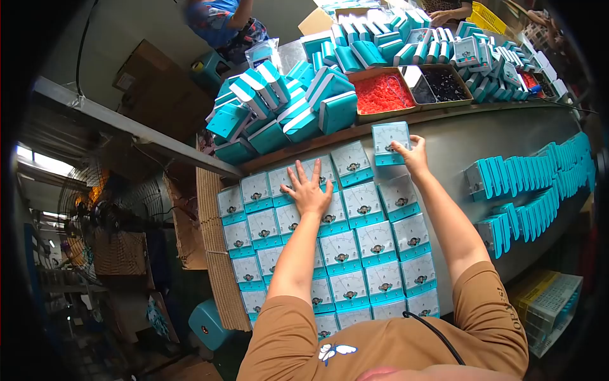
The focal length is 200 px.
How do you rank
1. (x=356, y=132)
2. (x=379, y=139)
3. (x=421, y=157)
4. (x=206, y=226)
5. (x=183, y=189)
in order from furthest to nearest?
1. (x=183, y=189)
2. (x=206, y=226)
3. (x=356, y=132)
4. (x=379, y=139)
5. (x=421, y=157)

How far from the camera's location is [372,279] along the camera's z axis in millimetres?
496

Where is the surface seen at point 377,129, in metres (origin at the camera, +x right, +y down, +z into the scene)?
(0.178, -0.181, 0.488)

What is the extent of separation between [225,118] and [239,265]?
472 millimetres

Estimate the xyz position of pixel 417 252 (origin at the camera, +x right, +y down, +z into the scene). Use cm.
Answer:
(29.7, 15.9, 48.1)

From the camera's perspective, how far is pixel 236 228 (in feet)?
1.968

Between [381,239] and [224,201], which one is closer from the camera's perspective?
[381,239]

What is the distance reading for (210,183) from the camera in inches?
27.07

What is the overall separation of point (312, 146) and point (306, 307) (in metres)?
0.451

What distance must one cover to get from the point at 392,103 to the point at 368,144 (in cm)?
16.0

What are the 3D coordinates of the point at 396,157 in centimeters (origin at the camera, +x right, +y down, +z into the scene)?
(21.9, -10.2, 47.1)

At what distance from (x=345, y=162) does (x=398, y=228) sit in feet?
0.796

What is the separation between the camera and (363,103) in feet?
1.841

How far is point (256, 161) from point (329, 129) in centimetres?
25.6

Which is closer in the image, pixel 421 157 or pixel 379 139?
pixel 421 157

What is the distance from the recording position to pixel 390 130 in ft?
1.552

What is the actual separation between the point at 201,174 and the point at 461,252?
874 mm

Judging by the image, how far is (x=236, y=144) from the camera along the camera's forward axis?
555mm

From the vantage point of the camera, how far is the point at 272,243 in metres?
0.579

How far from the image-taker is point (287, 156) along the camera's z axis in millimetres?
595

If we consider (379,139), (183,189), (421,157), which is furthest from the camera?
(183,189)

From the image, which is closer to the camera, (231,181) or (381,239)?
(381,239)

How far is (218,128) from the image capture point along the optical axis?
519 millimetres
